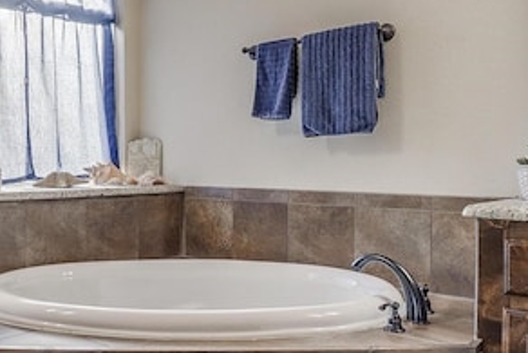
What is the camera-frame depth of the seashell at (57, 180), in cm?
277.0
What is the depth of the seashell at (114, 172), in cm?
303.5
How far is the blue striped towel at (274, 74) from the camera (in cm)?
272.5
